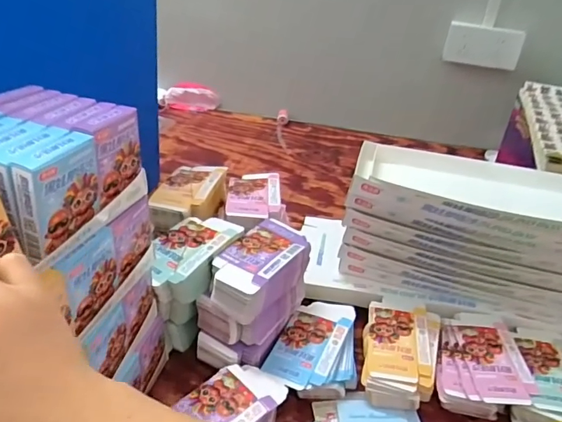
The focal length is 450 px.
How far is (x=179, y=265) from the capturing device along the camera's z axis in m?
0.576

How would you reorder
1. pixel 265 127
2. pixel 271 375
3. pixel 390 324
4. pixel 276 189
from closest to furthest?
1. pixel 271 375
2. pixel 390 324
3. pixel 276 189
4. pixel 265 127

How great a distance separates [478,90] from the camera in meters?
1.165

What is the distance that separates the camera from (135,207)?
457mm

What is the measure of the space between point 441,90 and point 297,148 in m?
0.412

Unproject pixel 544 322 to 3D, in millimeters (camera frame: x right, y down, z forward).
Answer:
(386, 163, 665)

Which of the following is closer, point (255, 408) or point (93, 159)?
point (93, 159)

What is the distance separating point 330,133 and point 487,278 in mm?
734

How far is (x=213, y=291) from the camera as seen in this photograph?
58.5 cm

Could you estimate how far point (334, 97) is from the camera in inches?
52.18

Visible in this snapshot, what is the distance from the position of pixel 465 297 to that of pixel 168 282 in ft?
1.434

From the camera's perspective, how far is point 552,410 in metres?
0.550

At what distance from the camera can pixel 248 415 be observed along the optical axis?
516 millimetres

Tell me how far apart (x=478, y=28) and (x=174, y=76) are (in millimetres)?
846

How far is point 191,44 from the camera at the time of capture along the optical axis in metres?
1.320

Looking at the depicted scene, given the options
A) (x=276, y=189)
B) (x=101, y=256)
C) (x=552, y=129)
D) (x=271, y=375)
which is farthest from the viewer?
(x=552, y=129)

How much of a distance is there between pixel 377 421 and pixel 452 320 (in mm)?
186

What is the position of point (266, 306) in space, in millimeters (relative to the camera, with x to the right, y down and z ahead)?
(-19, 125, 588)

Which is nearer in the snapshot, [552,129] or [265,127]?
[552,129]

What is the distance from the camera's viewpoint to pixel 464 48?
1.117 m

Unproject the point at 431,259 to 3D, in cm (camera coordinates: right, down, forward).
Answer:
(21.8, 7.1, 65.9)

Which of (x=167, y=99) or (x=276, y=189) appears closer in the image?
(x=276, y=189)

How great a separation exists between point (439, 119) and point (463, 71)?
13.4 centimetres
